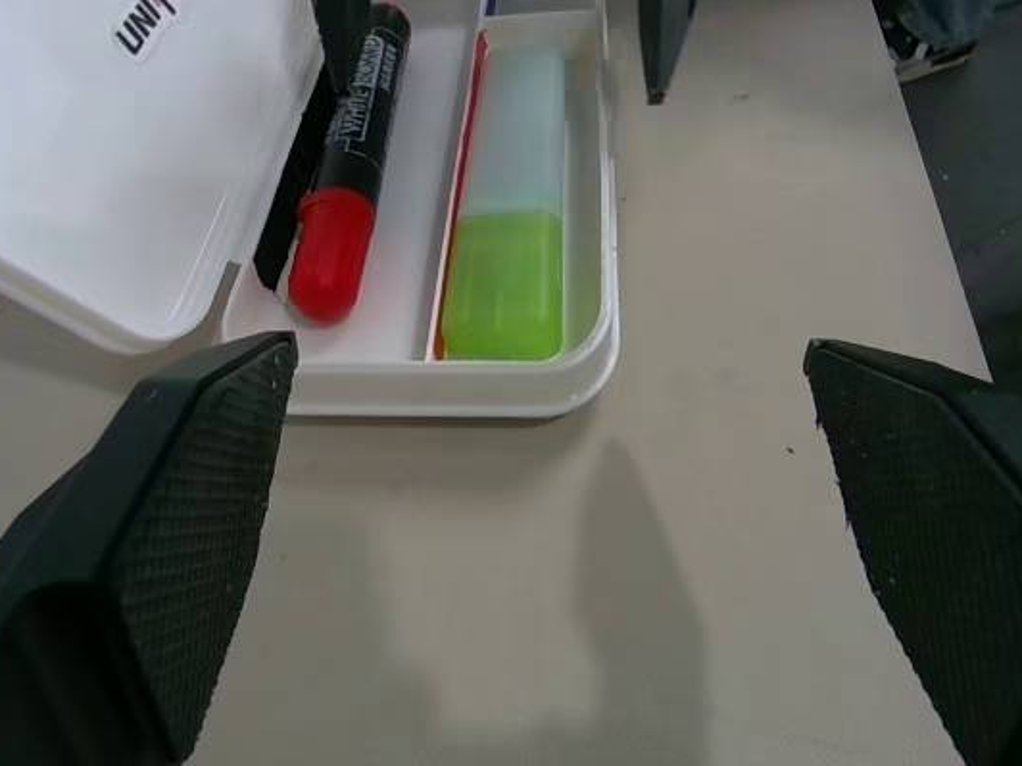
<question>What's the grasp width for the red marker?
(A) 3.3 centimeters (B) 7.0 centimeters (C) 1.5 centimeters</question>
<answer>(C) 1.5 centimeters</answer>
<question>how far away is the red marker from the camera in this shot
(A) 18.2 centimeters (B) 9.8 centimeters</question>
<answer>(A) 18.2 centimeters</answer>
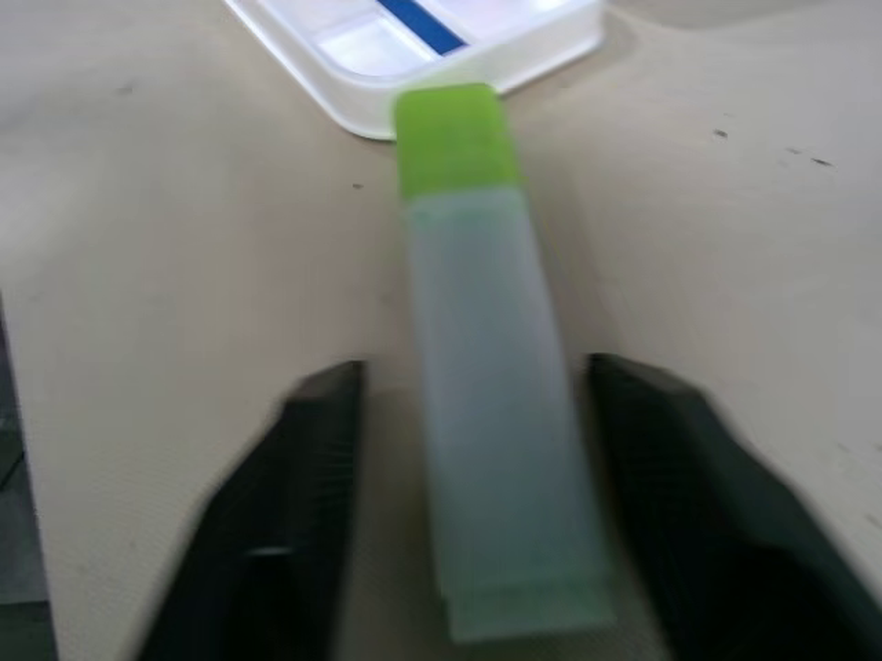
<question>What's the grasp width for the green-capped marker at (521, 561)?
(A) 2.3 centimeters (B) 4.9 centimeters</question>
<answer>(A) 2.3 centimeters</answer>
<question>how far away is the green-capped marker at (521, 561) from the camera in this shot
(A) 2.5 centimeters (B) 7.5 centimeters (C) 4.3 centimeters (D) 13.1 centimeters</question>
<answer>(B) 7.5 centimeters</answer>
